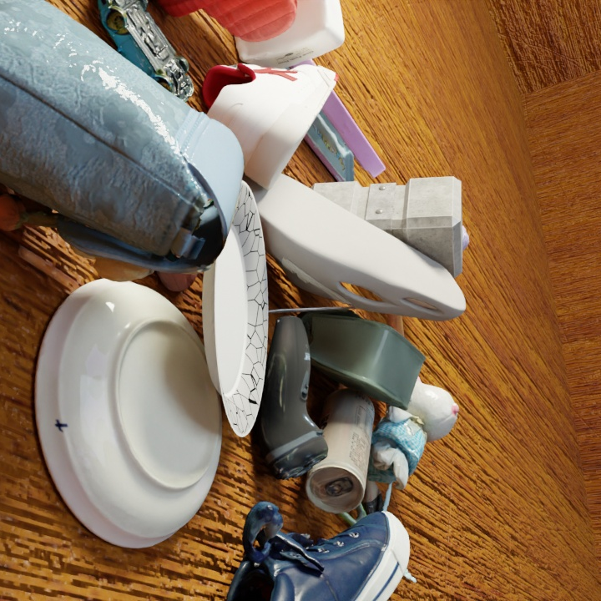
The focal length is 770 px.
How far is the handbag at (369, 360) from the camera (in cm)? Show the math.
Opposite edges: (299, 316), (422, 366)
Physical size across the line of sight ≈ 13.6 cm
Size in the image = √((422 − 299)² + (366 − 316)²) = 133 px
Distance from the camera = focal length × physical size ÷ size in the image = 770 × 13.6 ÷ 133 = 78.7 cm
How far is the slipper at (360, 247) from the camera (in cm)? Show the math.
Opposite edges: (255, 194), (463, 313)
Physical size across the line of sight ≈ 23.1 cm
Size in the image = √((463 − 255)² + (313 − 194)²) = 240 px
Distance from the camera = focal length × physical size ÷ size in the image = 770 × 23.1 ÷ 240 = 74.1 cm
